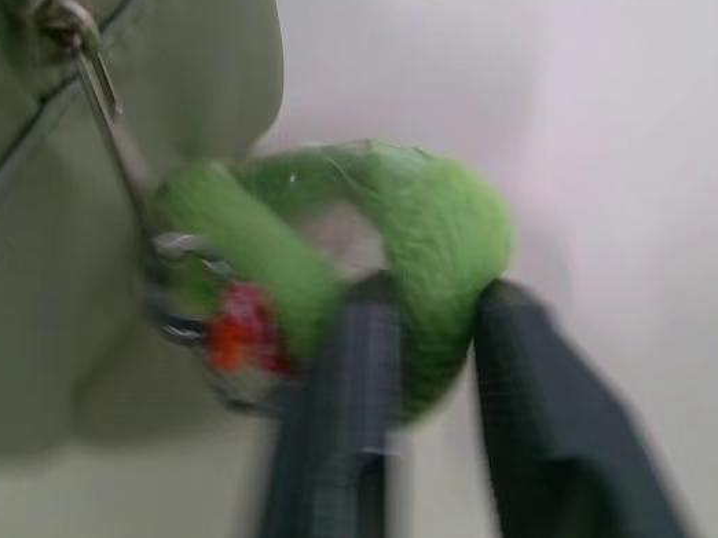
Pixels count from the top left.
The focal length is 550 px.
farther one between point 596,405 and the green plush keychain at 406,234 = the green plush keychain at 406,234
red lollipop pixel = not in view
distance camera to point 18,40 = 7.4 centimeters
